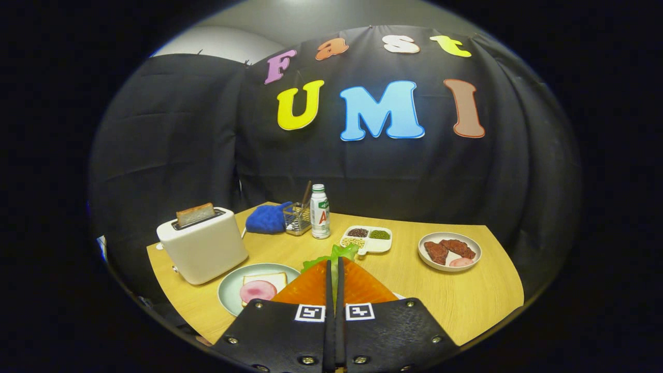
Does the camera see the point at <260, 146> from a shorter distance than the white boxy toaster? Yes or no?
no
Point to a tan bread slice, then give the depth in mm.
<195, 213>, 315 mm
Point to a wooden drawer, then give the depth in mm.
no wooden drawer visible
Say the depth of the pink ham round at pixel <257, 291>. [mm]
273
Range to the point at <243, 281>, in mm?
303
